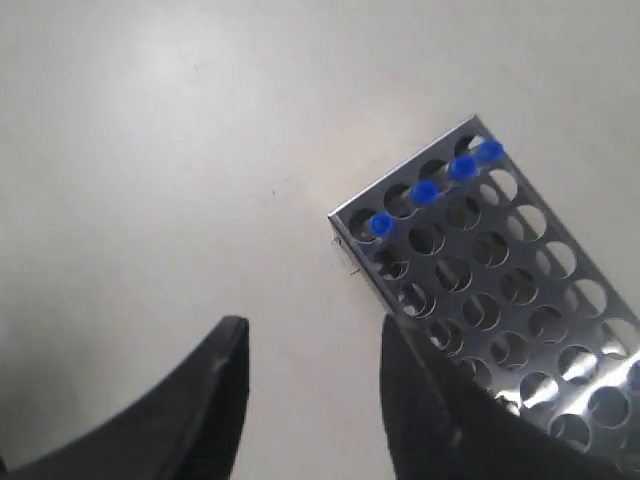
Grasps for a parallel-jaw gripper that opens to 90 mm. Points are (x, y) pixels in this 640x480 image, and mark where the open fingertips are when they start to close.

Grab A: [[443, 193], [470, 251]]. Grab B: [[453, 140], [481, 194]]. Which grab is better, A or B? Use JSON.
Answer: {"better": "B", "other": "finger_hits_object"}

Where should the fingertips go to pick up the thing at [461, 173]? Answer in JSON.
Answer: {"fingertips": [[451, 140], [482, 195]]}

